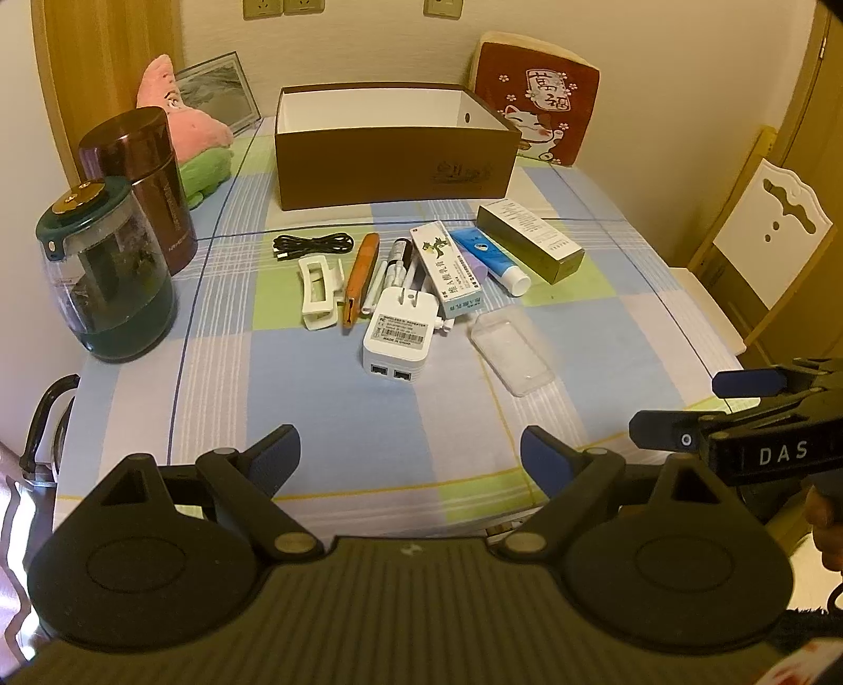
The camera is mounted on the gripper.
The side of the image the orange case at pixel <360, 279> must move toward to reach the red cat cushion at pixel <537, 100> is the right.
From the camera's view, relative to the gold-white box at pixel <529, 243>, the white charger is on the left.
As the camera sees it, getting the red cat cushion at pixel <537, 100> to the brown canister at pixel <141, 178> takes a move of 51.6 centimeters left, 27.5 centimeters down and 29.6 centimeters back.
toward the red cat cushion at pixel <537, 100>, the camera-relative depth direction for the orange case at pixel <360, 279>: farther
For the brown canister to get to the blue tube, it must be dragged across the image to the right.
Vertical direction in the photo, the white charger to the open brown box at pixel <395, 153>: up.
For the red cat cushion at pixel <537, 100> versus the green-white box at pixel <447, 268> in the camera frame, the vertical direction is up.
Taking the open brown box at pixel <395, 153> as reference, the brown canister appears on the left side in the photo.
